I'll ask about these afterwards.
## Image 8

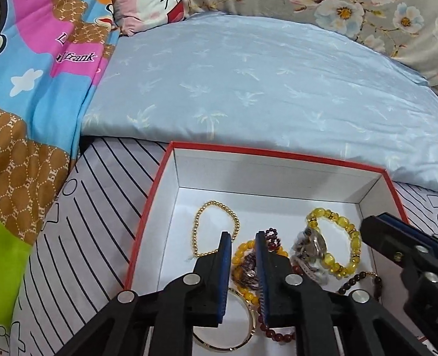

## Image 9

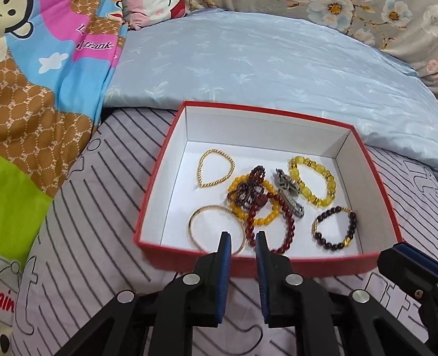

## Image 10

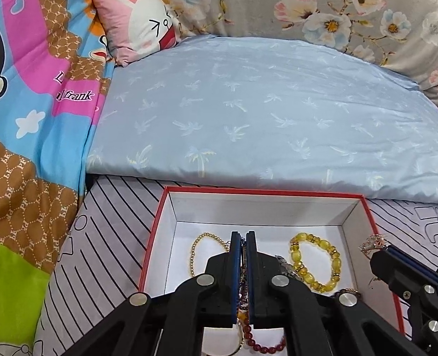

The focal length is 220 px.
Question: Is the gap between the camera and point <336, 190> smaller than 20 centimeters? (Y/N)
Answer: N.

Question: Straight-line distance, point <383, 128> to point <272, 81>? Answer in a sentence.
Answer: Point <383, 128> and point <272, 81> sit about 30.0 centimeters from each other.

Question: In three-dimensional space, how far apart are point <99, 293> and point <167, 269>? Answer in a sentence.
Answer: Point <99, 293> and point <167, 269> are 9.0 centimeters apart.

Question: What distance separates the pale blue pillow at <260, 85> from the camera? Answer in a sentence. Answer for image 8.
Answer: In camera coordinates, the pale blue pillow at <260, 85> has a depth of 33.3 centimeters.

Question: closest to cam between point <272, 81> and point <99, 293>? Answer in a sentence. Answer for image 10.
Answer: Of point <272, 81> and point <99, 293>, the lower depth value goes to point <99, 293>.

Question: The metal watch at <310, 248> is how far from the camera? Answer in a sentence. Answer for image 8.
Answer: The image puts the metal watch at <310, 248> at a depth of 18.6 centimeters.

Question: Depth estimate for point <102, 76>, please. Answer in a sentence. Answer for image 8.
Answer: Along the camera's viewing axis, point <102, 76> is 34.2 centimeters out.

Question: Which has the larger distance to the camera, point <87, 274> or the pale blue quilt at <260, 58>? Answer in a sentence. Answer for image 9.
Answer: Between point <87, 274> and the pale blue quilt at <260, 58>, the one lying at greater depth is the pale blue quilt at <260, 58>.

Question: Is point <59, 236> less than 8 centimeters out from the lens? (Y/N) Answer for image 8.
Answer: N.

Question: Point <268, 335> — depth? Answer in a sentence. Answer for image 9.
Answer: The range from the camera to point <268, 335> is 15.2 centimeters.

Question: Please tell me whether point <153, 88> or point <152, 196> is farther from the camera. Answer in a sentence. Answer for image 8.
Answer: In terms of distance to the camera, between point <153, 88> and point <152, 196> the larger belongs to point <153, 88>.

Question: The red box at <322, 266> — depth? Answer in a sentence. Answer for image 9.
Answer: Along the camera's viewing axis, the red box at <322, 266> is 14.6 centimeters out.

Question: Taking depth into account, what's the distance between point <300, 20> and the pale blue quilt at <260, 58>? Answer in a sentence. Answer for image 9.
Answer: The Euclidean distance from point <300, 20> to the pale blue quilt at <260, 58> measures 61.6 centimeters.

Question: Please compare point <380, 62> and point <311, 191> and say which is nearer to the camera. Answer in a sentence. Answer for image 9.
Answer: Of point <380, 62> and point <311, 191>, the shallower in depth is point <311, 191>.

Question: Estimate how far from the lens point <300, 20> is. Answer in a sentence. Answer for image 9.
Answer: Measured from the camera, point <300, 20> is 76.2 centimeters away.

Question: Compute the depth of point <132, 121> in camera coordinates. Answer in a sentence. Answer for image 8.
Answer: The image puts point <132, 121> at a depth of 25.8 centimeters.

